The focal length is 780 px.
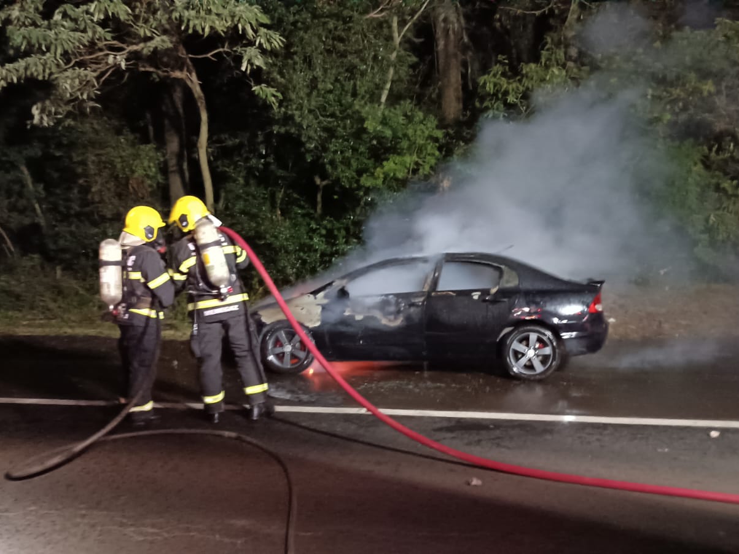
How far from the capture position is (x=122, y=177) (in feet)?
47.4

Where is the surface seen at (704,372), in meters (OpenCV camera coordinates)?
(3.50, 1.00, 8.12)

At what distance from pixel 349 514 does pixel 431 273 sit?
3.72 metres

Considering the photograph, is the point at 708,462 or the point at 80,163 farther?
the point at 80,163

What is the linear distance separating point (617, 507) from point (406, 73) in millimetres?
10746

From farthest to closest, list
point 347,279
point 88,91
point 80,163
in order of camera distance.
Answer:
point 80,163
point 88,91
point 347,279

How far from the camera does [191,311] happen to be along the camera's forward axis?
660cm

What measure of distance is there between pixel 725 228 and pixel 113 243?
10.2 metres

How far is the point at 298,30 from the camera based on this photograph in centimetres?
1276

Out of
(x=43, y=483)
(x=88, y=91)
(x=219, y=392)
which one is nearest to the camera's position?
(x=43, y=483)

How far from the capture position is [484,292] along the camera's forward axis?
26.1 feet

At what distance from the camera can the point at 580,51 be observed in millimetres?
13230

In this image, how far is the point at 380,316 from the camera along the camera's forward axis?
8.05 m

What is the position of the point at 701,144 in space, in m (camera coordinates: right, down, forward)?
(5.61, -2.23, 13.13)

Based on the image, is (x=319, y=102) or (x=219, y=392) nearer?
(x=219, y=392)

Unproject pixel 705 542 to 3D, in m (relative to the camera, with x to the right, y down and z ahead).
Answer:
(1.87, 1.48, 4.33)

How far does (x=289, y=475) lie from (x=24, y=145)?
1175 cm

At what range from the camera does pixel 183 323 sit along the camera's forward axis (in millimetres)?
11689

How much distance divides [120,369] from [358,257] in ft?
17.9

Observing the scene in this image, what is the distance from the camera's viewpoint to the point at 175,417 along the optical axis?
22.7 feet

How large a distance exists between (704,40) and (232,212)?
8.42 m

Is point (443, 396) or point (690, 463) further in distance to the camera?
point (443, 396)

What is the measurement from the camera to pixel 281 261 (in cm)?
1362
